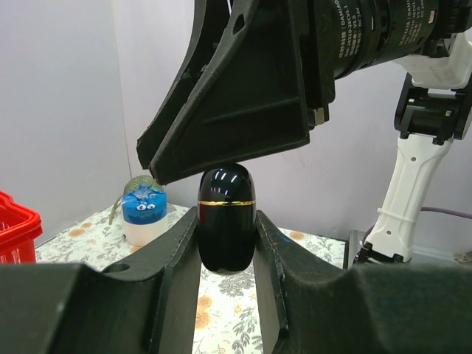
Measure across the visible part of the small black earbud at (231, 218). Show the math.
Actual span ~ 2.1 cm
Edge pixels: (199, 218), (255, 219)
Span in the image = sqrt((255 - 199)**2 + (219 - 218)**2) = 56 px
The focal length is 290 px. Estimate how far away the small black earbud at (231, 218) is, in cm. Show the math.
Distance from the camera = focal length * actual span / span in the image = 290 * 2.1 / 56 = 10.9 cm
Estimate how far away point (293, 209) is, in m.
0.835
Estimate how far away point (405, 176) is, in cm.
44.0
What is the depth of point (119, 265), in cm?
7.5
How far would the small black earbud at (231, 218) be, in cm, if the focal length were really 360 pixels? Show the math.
Distance from the camera = focal length * actual span / span in the image = 360 * 2.1 / 56 = 13.5 cm
